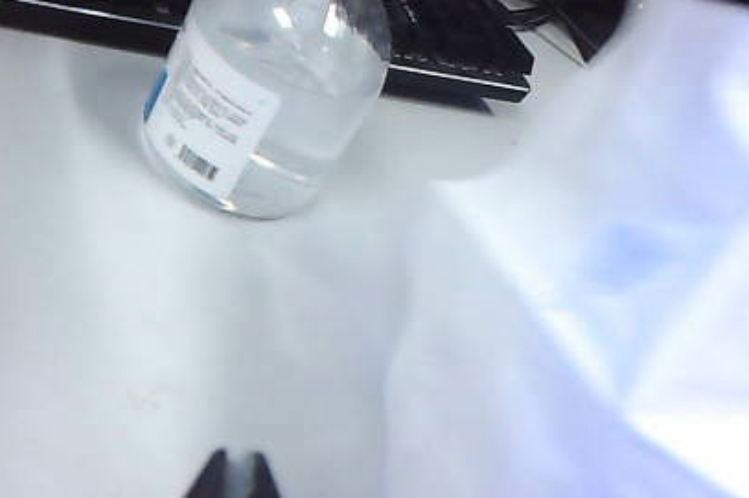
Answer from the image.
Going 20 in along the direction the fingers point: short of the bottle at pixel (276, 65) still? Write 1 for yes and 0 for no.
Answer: 0
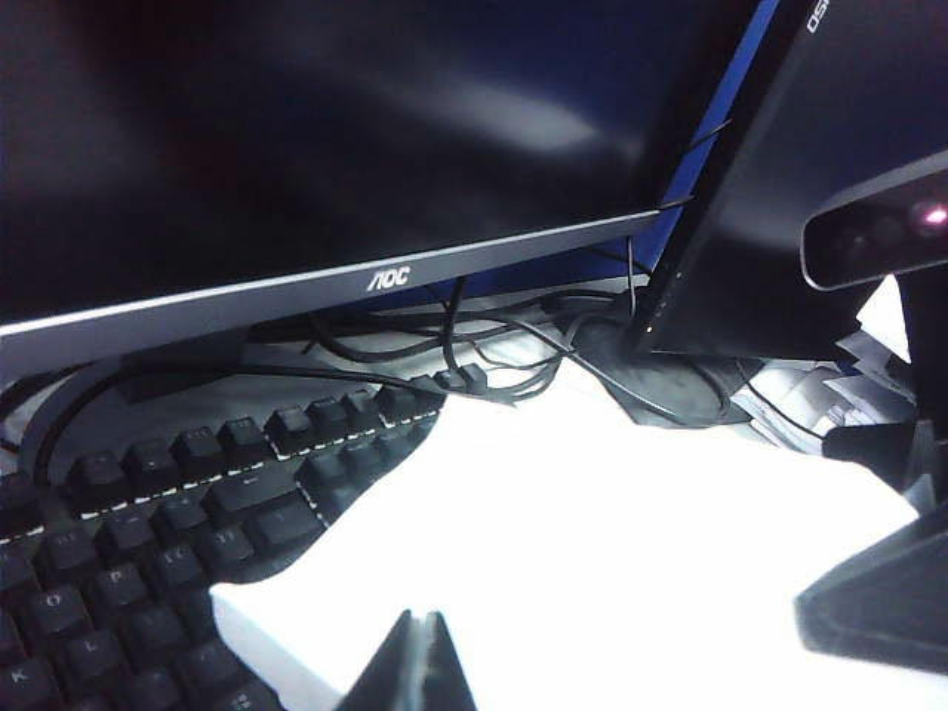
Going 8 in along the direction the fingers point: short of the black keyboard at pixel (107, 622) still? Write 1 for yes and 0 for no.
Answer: 0
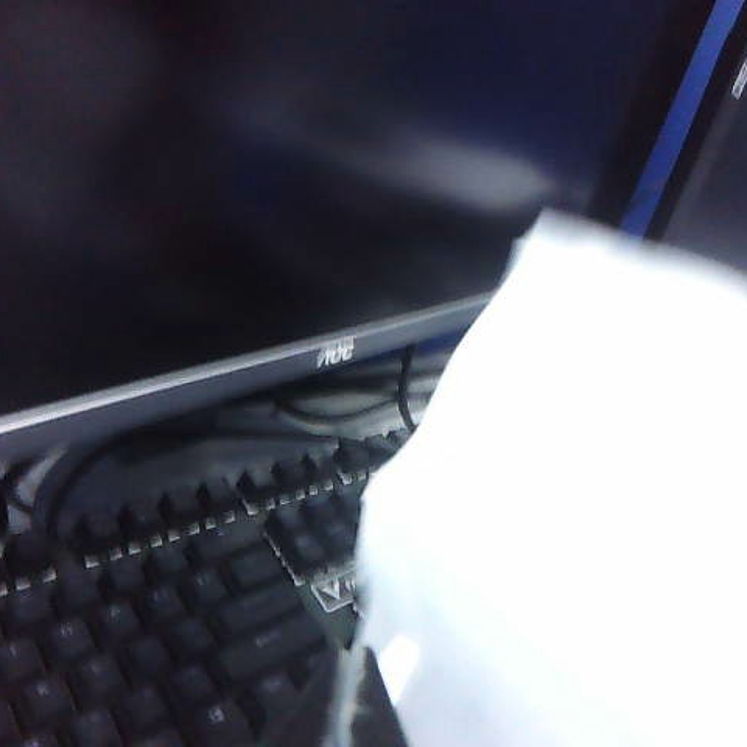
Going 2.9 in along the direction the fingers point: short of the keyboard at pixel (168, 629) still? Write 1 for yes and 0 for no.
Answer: 1
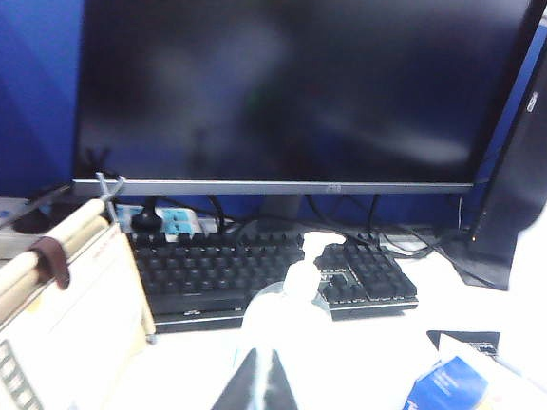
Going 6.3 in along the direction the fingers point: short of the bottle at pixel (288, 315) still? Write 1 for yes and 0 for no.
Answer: 1
